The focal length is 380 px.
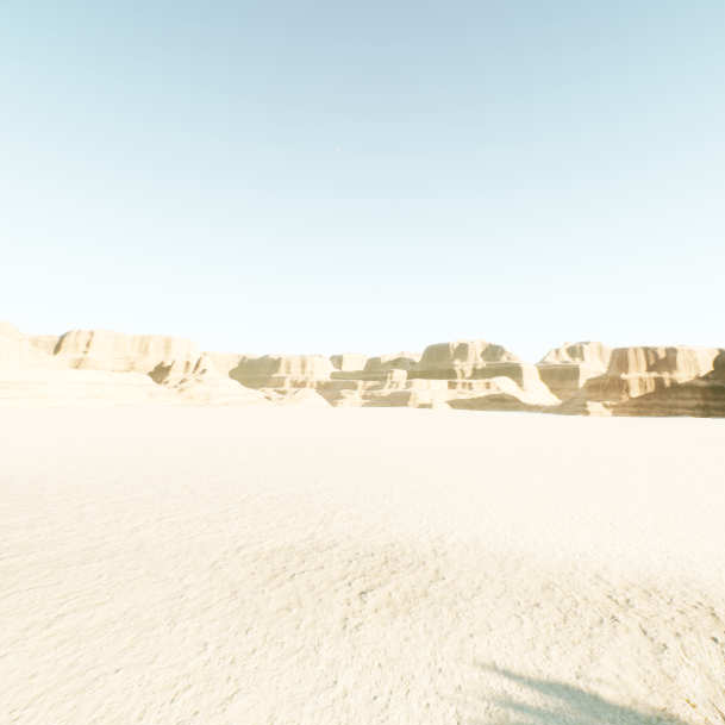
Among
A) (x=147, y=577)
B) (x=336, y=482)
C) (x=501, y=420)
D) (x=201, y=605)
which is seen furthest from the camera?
(x=501, y=420)

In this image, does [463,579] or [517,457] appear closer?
[463,579]

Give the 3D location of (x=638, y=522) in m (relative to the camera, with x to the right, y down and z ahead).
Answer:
(8.76, 5.12, 12.11)

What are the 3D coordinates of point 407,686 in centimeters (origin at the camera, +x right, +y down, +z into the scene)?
(60, 434, 509)

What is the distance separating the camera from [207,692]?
16.1 ft

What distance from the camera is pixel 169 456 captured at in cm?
2257

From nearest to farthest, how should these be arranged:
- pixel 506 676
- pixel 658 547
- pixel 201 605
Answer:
1. pixel 506 676
2. pixel 201 605
3. pixel 658 547

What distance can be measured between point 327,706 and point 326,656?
0.91m

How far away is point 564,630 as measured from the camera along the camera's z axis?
6384 mm

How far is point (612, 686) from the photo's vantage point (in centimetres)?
516

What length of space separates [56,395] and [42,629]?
287 ft

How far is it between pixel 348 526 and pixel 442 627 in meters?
5.11

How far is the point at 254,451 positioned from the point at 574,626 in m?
21.4

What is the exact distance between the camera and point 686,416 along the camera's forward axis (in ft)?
236

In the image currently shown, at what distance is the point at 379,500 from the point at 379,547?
430cm

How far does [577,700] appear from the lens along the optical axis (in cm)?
490

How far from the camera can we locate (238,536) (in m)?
10.3

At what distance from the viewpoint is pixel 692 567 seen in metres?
8.90

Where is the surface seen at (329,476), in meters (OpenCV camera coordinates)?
(-1.57, 5.44, 17.87)

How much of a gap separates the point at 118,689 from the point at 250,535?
547 cm

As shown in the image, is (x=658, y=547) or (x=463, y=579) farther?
(x=658, y=547)

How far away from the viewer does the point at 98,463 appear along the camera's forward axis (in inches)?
786

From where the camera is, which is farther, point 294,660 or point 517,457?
point 517,457
